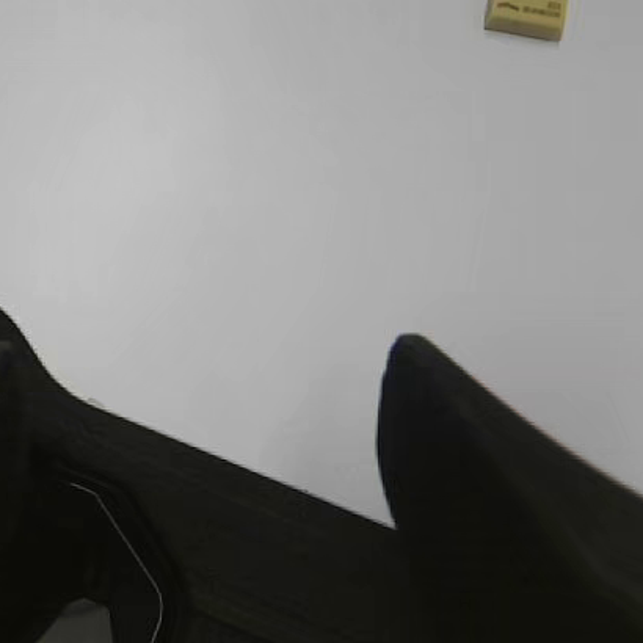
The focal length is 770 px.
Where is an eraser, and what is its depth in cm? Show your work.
Position in the image: (527, 8)
Edges: (488, 1), (565, 15)
Size in pixels = sqrt((565 - 488)^2 + (15 - 1)^2) = 78 px
Actual size ≈ 3.3 cm
Distance from the camera = focal length * actual size / size in pixels = 770 * 3.3 / 78 = 32.6 cm
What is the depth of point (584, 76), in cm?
33.9
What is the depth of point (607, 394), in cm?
30.2
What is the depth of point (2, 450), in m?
0.11
